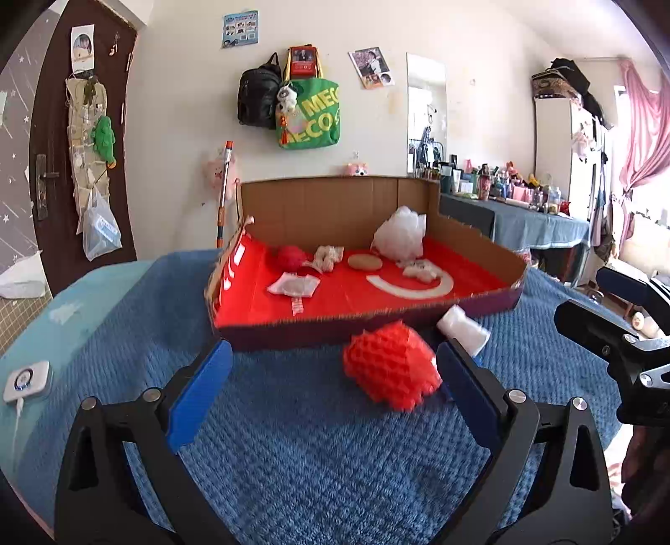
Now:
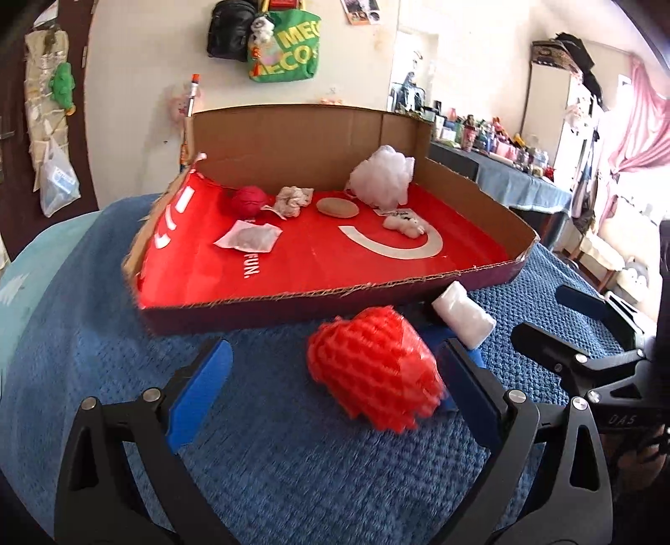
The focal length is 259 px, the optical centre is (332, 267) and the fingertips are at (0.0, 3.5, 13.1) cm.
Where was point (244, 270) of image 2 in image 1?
[292, 309]
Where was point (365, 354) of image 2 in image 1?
[382, 350]
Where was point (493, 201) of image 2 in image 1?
[493, 243]
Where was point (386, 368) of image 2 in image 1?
[397, 358]
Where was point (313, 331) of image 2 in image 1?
[346, 346]
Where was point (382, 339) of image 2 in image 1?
[394, 340]
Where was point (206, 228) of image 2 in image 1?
[257, 278]
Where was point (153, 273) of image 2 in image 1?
[223, 305]
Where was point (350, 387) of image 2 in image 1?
[372, 375]
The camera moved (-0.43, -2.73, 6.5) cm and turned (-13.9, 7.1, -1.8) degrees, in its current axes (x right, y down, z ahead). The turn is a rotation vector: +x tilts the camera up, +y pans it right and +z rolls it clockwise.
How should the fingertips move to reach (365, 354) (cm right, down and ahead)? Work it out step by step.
Match in image 1: (382, 350)
Lens distortion: small
Corrected for the turn = (382, 350) rotated by (13.9, -7.1, 1.8) degrees = (346, 285)
Parallax in y = 285 − 354 = -69 px
Pixels from centre = 285 − 267 = 18 px
Depth = (focal length × move down − pixels from centre × move ahead) ÷ parallax = (259 × (-2.73) − 18 × 6.5) ÷ (-69) = (-707.07 − 117) ÷ (-69) = -824.07 ÷ (-69) = 11.9 cm
Right of the camera ≈ 1.6 cm
Down from the camera ≈ 4.2 cm
From the fingertips = (right, down, depth) − fingertips = (1.6, 4.2, 11.9) − (0.0, 3.5, 13.1) = (1.6, 0.7, -1.2) cm
If I closed now, would that point be between the fingertips? yes
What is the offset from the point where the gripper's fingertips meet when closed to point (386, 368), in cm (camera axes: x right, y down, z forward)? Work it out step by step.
Match in image 1: (397, 358)
Lens distortion: small
Corrected for the turn = (397, 358) rotated by (13.9, -7.1, 1.8) degrees = (359, 292)
Parallax in y = 292 − 368 = -76 px
Pixels from centre = 292 − 267 = 25 px
Depth = (focal length × move down − pixels from centre × move ahead) ÷ parallax = (259 × (-2.73) − 25 × 6.5) ÷ (-76) = (-707.07 − 162.5) ÷ (-76) = -869.57 ÷ (-76) = 11.4 cm
Right of the camera ≈ 2.6 cm
Down from the camera ≈ 4.8 cm
From the fingertips = (right, down, depth) − fingertips = (2.6, 4.8, 11.4) − (0.0, 3.5, 13.1) = (2.6, 1.3, -1.7) cm
If I closed now, would that point be between the fingertips? maybe
